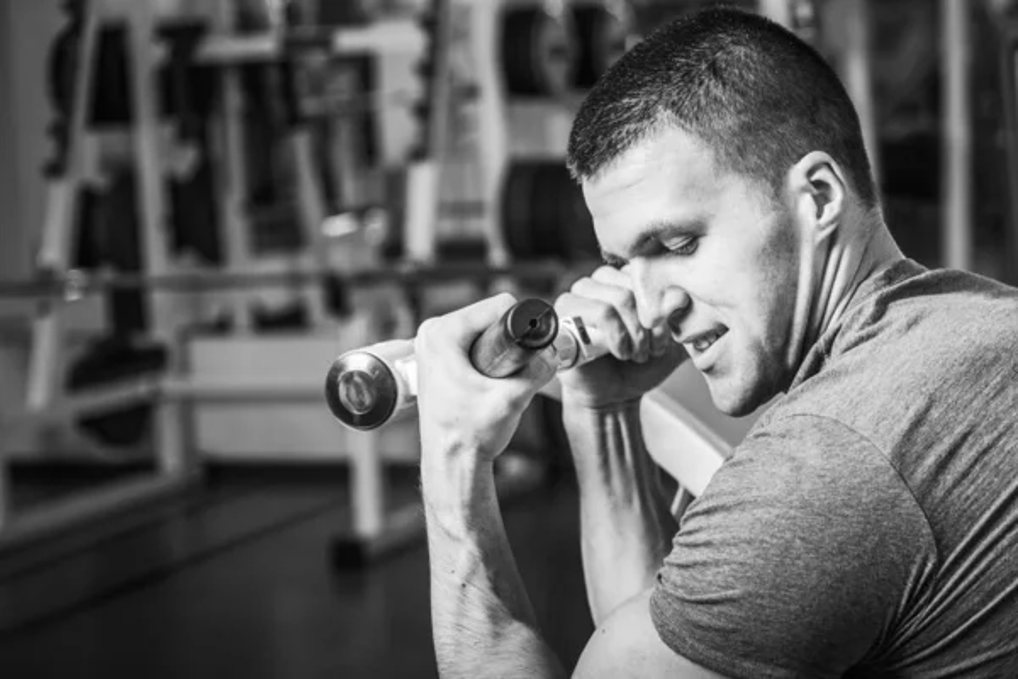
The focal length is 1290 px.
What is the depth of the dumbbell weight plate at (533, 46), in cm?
402.3
